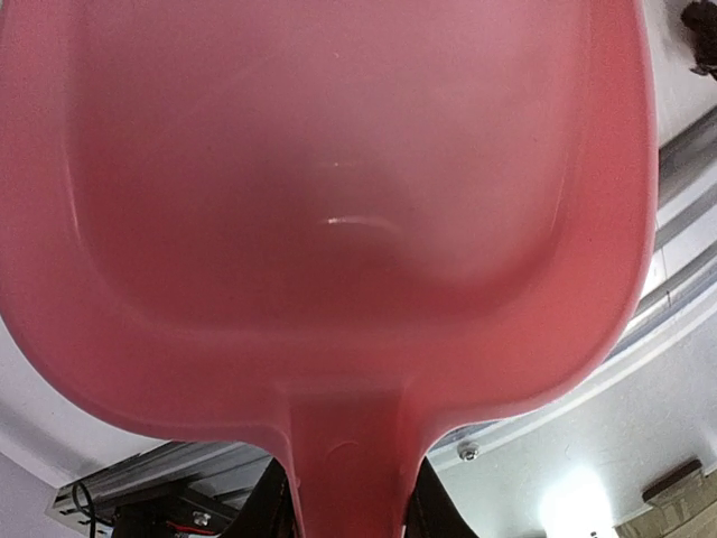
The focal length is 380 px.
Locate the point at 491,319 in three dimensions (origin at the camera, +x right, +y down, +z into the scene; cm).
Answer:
(3.5, 1.4, 8.9)

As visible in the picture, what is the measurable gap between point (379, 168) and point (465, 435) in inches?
5.76

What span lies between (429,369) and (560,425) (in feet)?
0.483

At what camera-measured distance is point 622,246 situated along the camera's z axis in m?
0.070

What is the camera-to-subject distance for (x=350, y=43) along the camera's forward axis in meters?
0.071

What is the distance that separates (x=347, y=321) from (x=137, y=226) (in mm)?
53

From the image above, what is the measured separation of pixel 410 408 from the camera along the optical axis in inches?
2.72

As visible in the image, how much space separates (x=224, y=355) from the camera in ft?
0.262

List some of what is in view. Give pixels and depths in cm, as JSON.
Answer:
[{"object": "pan", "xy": [336, 201], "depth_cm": 8.0}]

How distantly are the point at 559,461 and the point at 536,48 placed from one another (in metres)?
0.236

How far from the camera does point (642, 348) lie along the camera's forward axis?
139 millimetres

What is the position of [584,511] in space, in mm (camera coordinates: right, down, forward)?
(245, 258, 283)

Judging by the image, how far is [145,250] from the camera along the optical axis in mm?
78

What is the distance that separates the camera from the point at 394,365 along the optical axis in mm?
80

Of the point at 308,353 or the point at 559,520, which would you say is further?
the point at 559,520

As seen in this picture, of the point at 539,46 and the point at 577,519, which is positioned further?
the point at 577,519

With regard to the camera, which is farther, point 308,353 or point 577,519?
point 577,519

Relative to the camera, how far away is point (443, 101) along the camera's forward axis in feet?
0.252
